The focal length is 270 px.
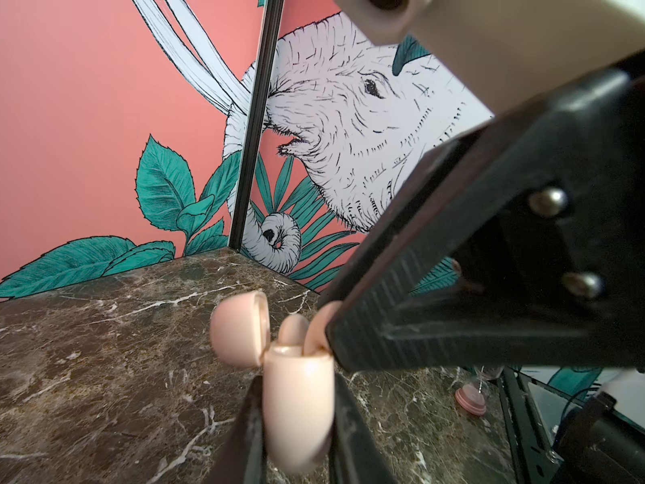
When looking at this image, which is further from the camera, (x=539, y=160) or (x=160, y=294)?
(x=160, y=294)

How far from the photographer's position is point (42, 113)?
14.95 inches

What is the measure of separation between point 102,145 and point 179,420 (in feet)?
1.531

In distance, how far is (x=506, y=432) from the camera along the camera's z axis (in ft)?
1.475

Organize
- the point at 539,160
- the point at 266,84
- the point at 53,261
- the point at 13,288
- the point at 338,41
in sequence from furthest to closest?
1. the point at 266,84
2. the point at 338,41
3. the point at 53,261
4. the point at 13,288
5. the point at 539,160

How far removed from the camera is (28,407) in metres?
0.265

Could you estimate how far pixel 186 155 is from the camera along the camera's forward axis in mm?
629

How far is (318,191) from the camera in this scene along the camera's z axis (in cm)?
74.0

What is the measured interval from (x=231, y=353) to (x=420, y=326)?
55mm

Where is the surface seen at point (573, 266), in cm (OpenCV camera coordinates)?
(6.1, 0.6, 7.3)

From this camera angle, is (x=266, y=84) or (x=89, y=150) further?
(x=266, y=84)

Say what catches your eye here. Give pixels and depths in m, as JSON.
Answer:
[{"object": "pink charging case", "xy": [296, 422], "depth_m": 0.070}]

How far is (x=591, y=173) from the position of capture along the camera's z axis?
6.7cm

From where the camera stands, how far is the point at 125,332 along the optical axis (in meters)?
0.393

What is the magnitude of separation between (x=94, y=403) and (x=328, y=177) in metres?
0.609

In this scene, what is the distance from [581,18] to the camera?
0.246ft

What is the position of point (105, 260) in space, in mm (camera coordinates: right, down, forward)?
(-460, 36, 531)

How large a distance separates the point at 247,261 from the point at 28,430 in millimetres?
515
